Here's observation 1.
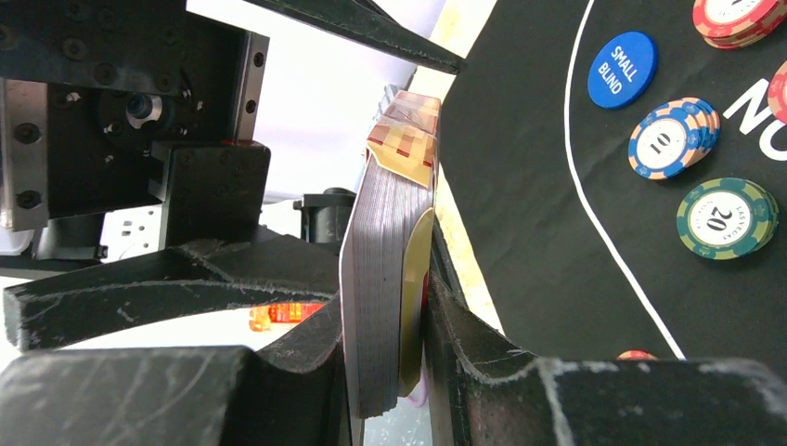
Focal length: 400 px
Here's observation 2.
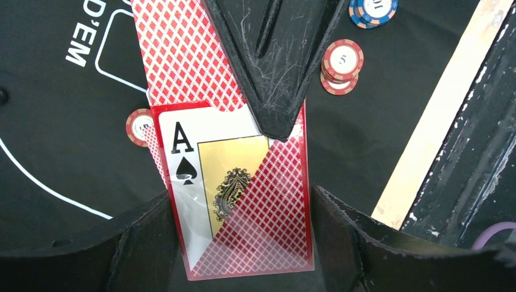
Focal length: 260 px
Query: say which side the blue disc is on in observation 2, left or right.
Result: Right.
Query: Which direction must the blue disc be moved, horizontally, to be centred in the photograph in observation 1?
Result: Left.
